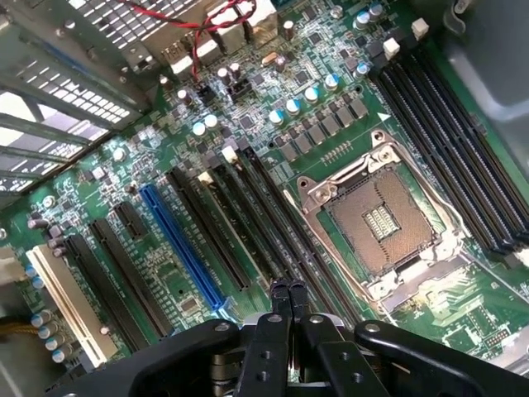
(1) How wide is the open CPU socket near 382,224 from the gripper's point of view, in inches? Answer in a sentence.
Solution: The breadth of the open CPU socket near 382,224 is about 3.0in.
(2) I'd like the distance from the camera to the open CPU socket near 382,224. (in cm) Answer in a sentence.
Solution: Relative to the camera, the open CPU socket near 382,224 sits at a depth of 20.7cm.
